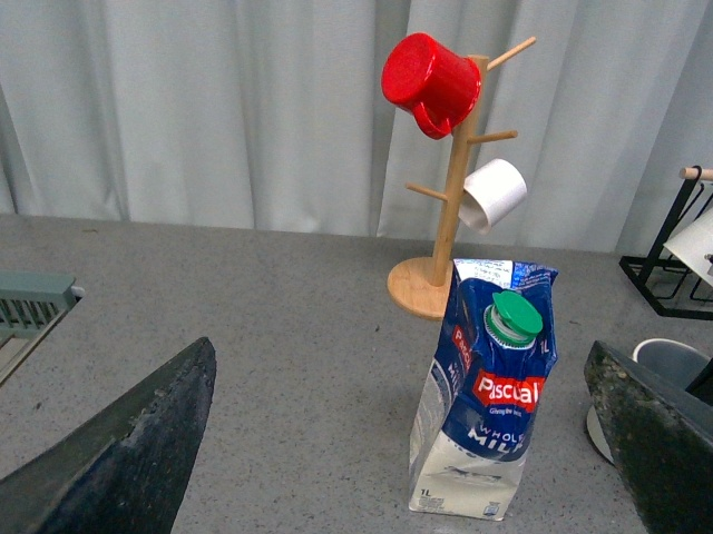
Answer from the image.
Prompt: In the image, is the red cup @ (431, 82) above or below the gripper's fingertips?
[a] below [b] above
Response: [b]

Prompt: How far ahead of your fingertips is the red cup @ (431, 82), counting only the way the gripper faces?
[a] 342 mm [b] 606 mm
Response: [a]

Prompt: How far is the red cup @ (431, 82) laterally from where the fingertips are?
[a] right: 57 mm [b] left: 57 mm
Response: [a]

